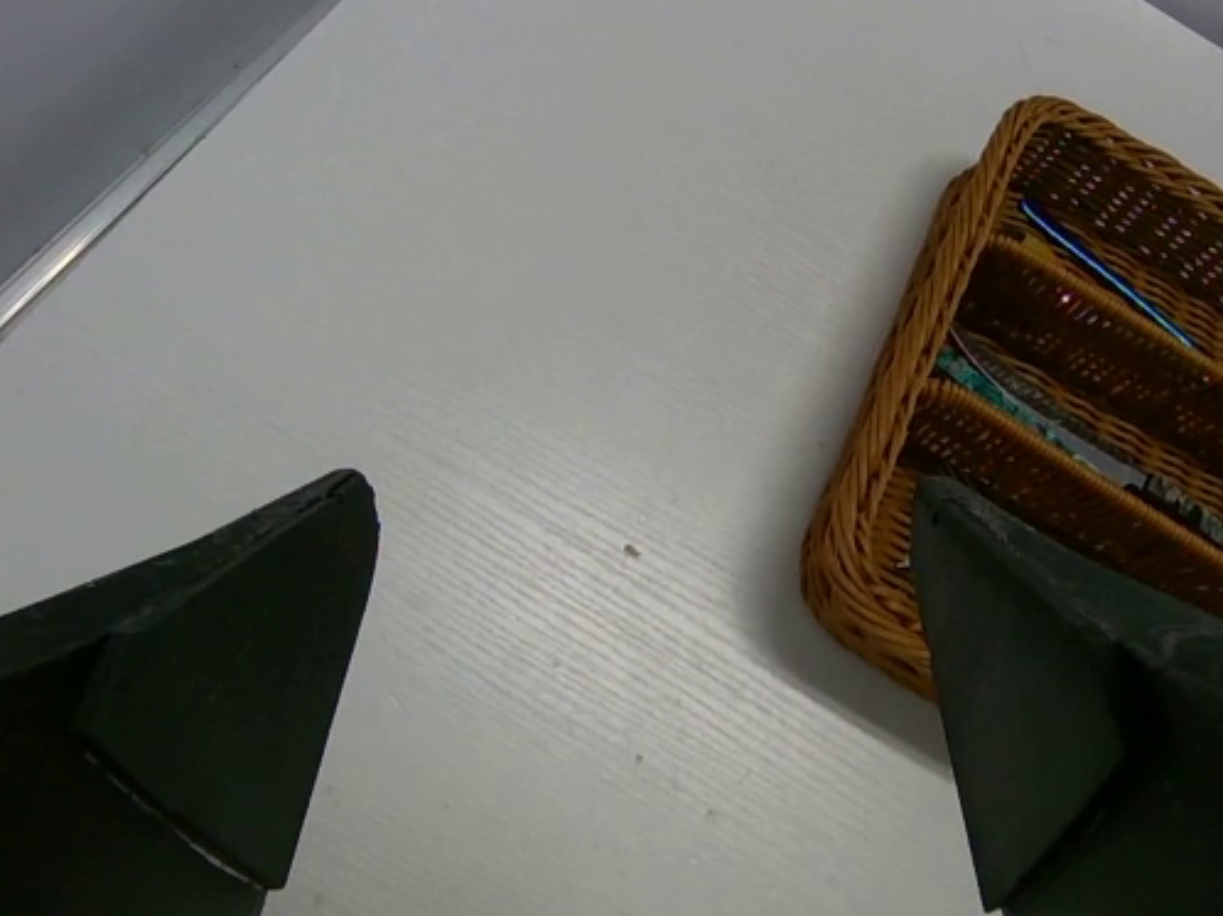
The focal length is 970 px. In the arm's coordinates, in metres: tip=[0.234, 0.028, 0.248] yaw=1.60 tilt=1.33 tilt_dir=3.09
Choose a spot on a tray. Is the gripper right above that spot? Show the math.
Tray: pixel (868, 524)
Spot straight below the gripper: (481, 688)
Gap right in the picture ~ 0.131 m
Gap up in the picture ~ 0.056 m
Picture right, in the arm's axes = (cos(yaw), sin(yaw)) = (cos(1.60), sin(1.60)) = (-0.029, 1.000)
Picture up, in the arm's axes = (-sin(yaw), cos(yaw)) = (-1.000, -0.029)
Move = gap right * picture right + gap up * picture up = 0.131 * (-0.029, 1.000) + 0.056 * (-1.000, -0.029) = (-0.060, 0.129) m
Goal = tip + move = (0.234, 0.028) + (-0.060, 0.129) = (0.174, 0.157) m
Length of the move = sqrt((-0.060)**2 + 0.129**2) = 0.142 m
Lined up (within 0.02 m)? 0.142 >= 0.02, so no
